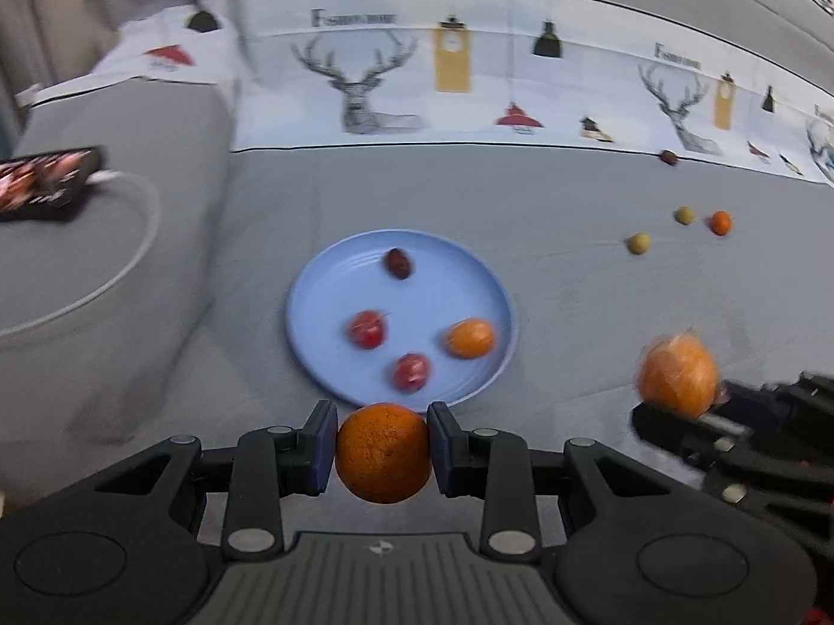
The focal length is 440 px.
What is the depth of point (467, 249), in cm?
46.9
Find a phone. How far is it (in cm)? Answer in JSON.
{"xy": [41, 186], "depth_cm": 25.6}
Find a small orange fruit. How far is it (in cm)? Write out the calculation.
Position in the image: (472, 337)
Endpoints: (445, 344), (494, 332)
Apparent span = sqrt((494 - 445)^2 + (344 - 332)^2) = 50 px
Physical span: about 4.3 cm
Depth = focal length * physical span / apparent span = 440 * 4.3 / 50 = 37.8 cm
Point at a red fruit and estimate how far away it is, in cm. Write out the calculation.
Position in the image: (369, 329)
Endpoints: (367, 310), (367, 349)
Apparent span = 349 - 310 = 39 px
Physical span: about 3.3 cm
Depth = focal length * physical span / apparent span = 440 * 3.3 / 39 = 37.2 cm
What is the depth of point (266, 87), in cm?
61.5
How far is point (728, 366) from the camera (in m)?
0.375
